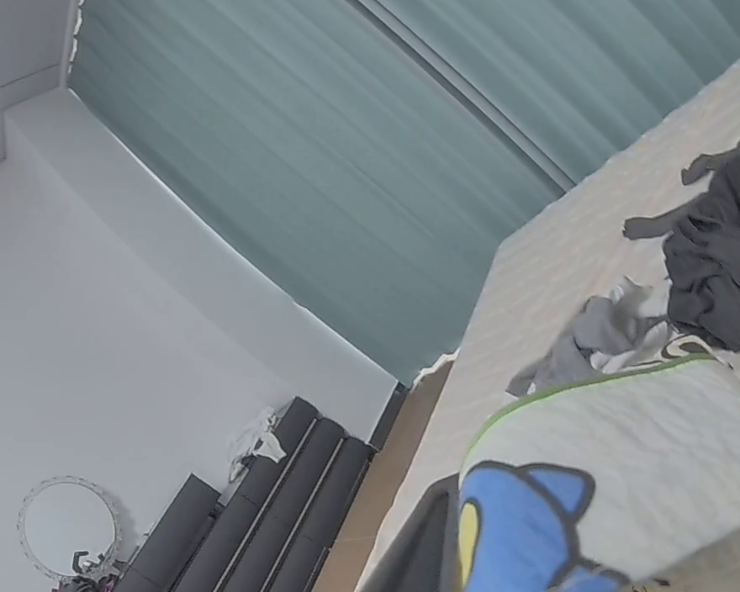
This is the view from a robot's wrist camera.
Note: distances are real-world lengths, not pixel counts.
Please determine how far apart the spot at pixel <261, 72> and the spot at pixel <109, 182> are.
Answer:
about 4.0ft
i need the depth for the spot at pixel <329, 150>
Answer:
about 6.1ft
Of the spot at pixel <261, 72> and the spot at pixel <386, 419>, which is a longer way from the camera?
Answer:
the spot at pixel <386, 419>
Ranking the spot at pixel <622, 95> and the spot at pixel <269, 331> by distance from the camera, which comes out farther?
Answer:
the spot at pixel <269, 331>
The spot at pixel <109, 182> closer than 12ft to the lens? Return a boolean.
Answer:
true
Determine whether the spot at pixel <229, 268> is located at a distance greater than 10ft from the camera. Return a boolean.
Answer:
false
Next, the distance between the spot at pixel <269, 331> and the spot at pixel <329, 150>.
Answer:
about 3.5ft
